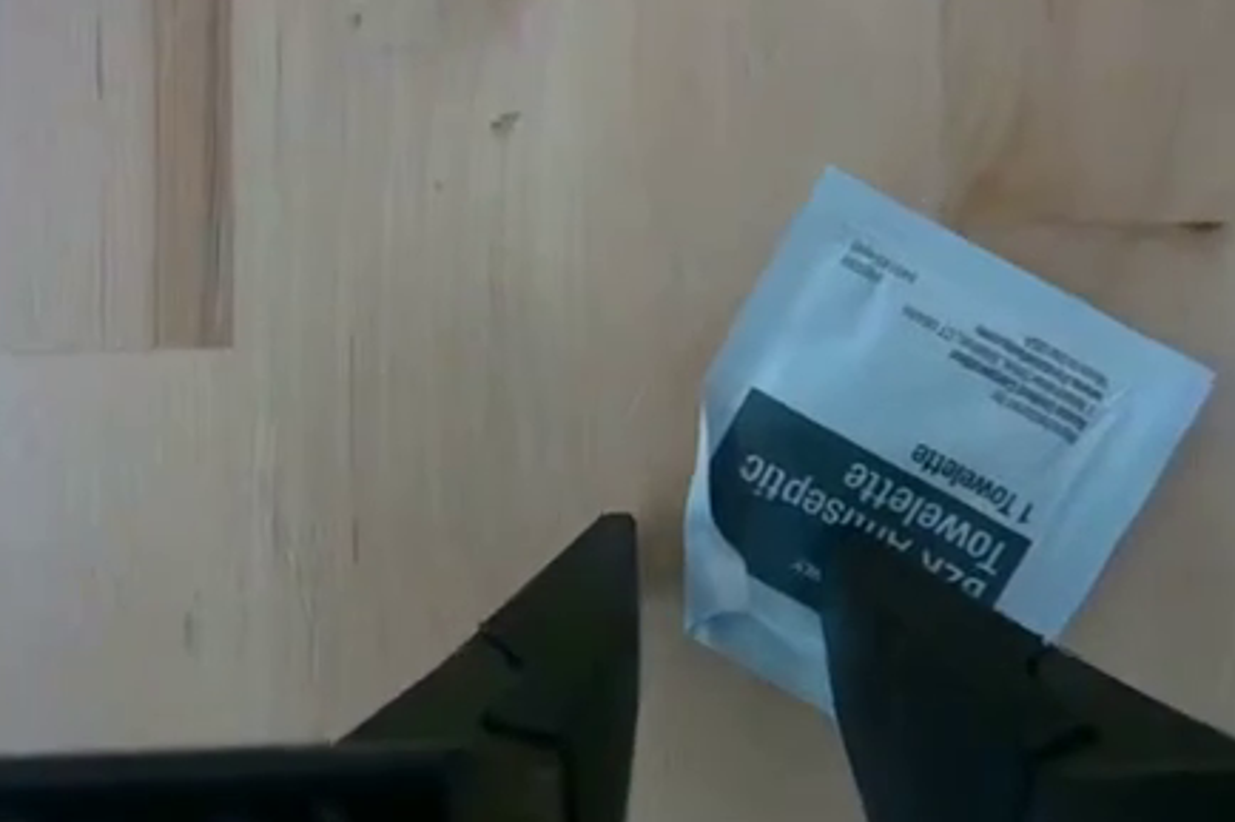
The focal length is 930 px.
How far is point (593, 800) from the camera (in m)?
0.07
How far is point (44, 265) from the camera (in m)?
0.11
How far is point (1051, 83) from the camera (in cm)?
10.2
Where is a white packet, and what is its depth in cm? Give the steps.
Position in the image: (943, 411)
Edge pixels: (710, 372), (1092, 581)
Apparent span = √((1092 - 710)² + (581 - 372)²) = 435 px
True span ≈ 4.9 cm
Depth = focal length × true span / apparent span = 930 × 4.9 / 435 = 10.5 cm
